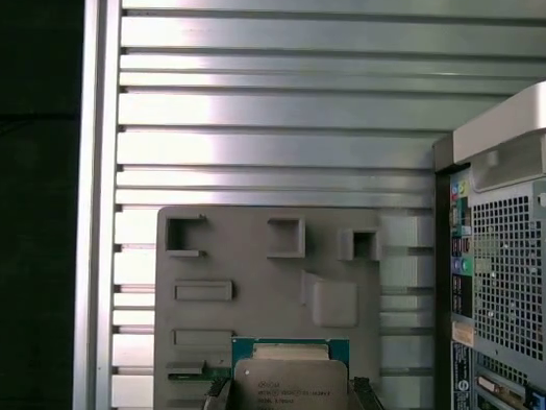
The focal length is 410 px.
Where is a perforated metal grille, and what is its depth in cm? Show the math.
Pixel: (506, 237)
Edge pixels: (506, 200), (509, 348)
Span in pixels = sqrt((509 - 506)^2 + (348 - 200)^2) = 148 px
Physical span ≈ 11.0 cm
Depth = focal length * physical span / span in pixels = 410 * 11.0 / 148 = 30.5 cm
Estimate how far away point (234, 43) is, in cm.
41.7
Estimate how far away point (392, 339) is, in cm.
40.8
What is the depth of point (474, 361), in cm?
37.1
